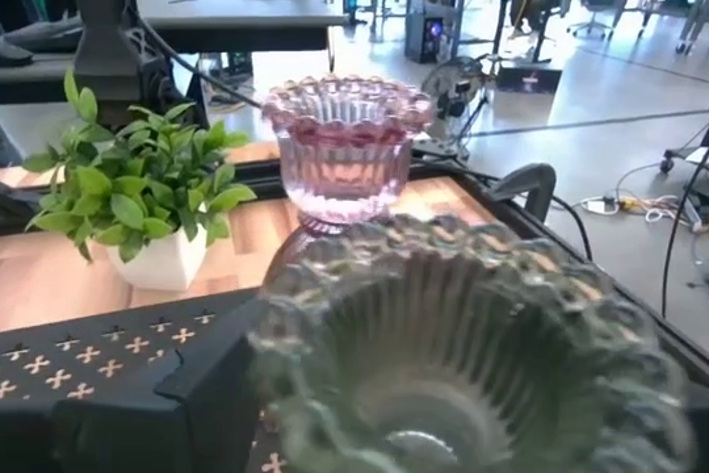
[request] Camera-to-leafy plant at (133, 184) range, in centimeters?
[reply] Roughly 28.9 centimeters
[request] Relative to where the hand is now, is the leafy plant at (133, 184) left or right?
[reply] Left
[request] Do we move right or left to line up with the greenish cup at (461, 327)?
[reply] Right
